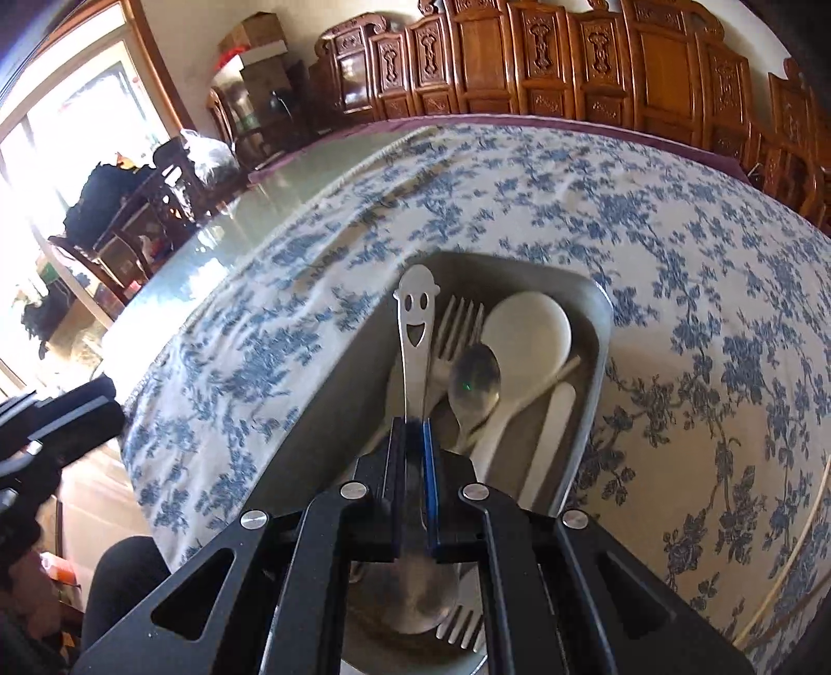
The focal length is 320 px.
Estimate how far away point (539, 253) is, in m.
0.251
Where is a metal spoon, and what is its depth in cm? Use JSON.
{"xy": [476, 379], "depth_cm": 17.1}
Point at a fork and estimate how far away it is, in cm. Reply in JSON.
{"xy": [460, 322], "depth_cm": 19.5}
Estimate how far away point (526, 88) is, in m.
0.837
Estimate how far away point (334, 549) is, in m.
0.059
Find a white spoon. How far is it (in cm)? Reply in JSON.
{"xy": [525, 327], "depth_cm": 17.7}
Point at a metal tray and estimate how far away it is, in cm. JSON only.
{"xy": [598, 322], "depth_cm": 15.3}
